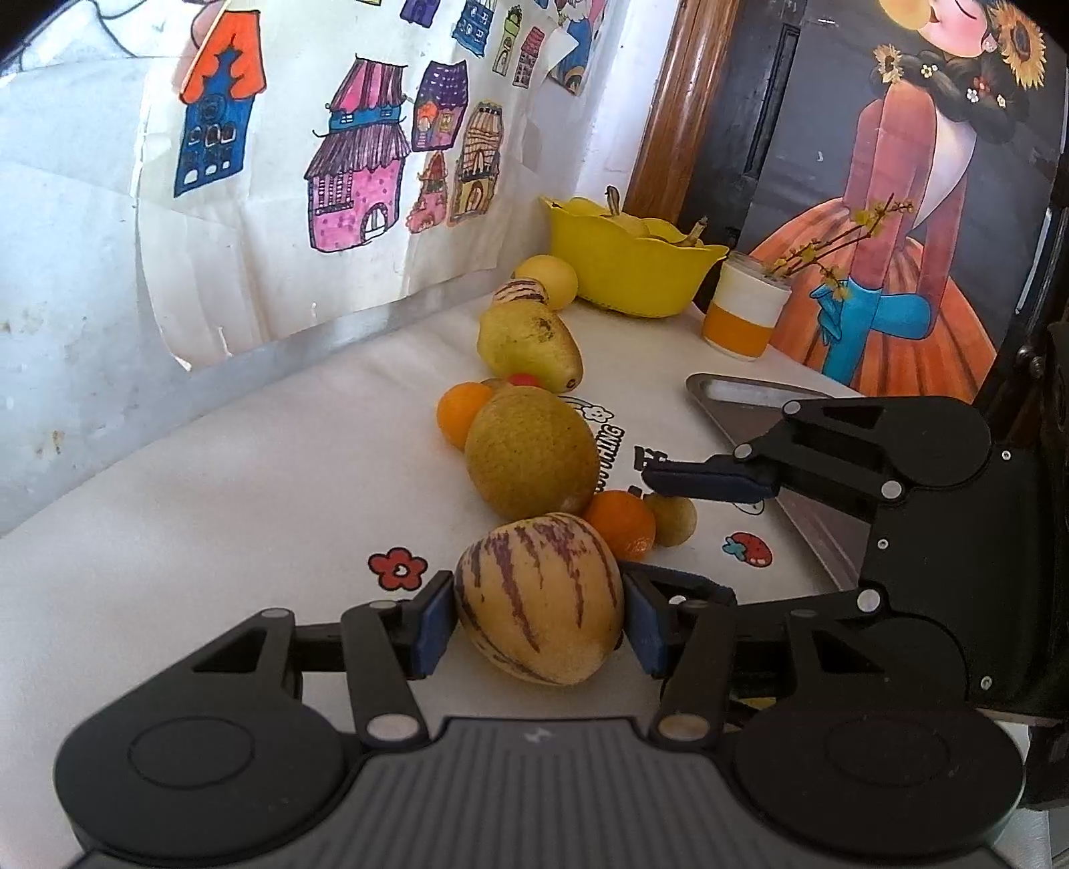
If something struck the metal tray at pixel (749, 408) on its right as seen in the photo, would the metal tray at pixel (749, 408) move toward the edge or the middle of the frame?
the middle

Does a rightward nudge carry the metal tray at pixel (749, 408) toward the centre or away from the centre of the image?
away from the centre

